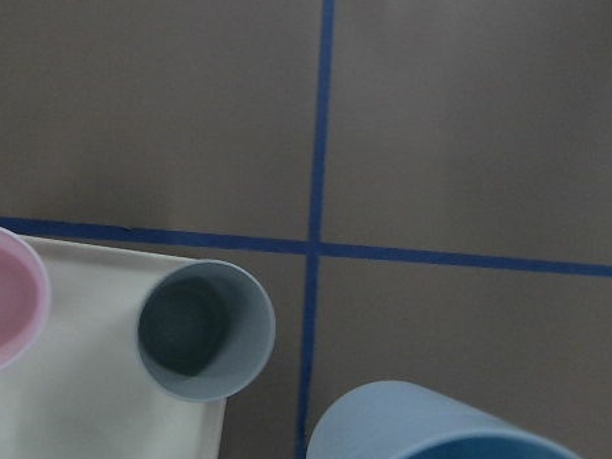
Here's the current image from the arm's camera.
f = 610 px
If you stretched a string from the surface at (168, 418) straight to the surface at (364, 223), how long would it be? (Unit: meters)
0.197 m
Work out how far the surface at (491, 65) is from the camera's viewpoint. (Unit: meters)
0.520 m
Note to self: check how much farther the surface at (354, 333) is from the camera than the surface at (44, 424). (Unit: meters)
0.087 m
